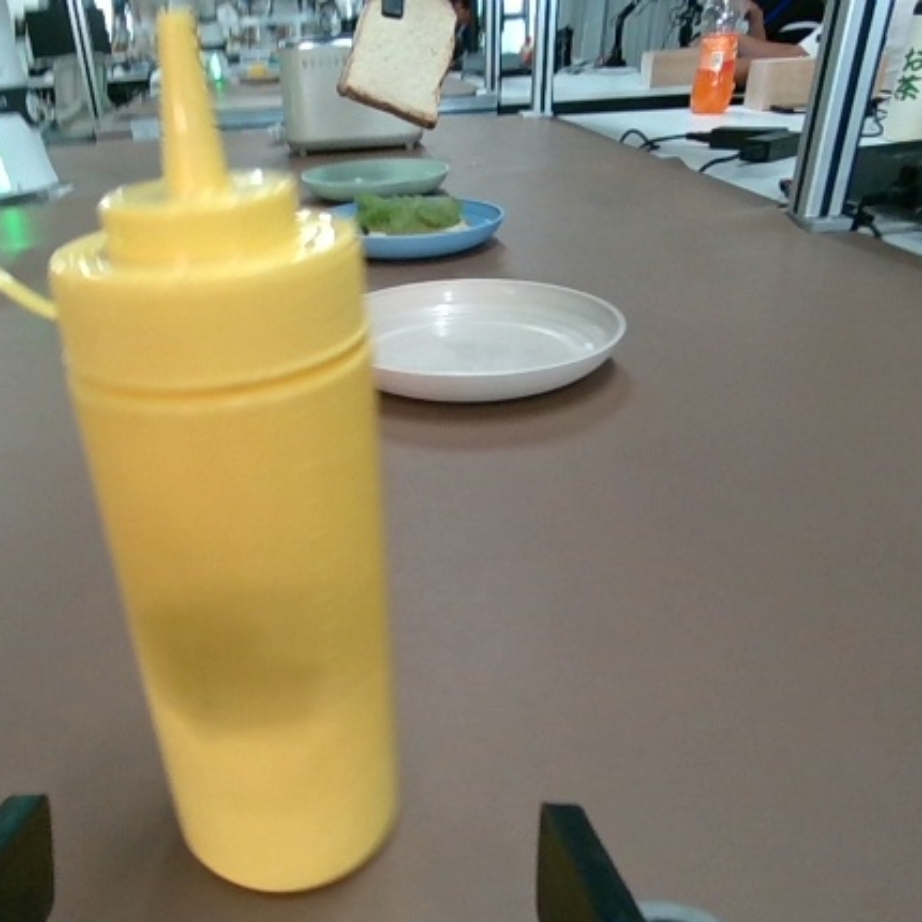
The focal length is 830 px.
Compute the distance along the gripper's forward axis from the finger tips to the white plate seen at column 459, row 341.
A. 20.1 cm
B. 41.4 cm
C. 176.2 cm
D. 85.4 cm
B.
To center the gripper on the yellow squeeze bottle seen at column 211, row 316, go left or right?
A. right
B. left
B.
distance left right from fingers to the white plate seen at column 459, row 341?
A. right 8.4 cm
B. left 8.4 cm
A.
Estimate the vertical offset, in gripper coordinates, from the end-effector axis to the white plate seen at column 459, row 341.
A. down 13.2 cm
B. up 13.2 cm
B.
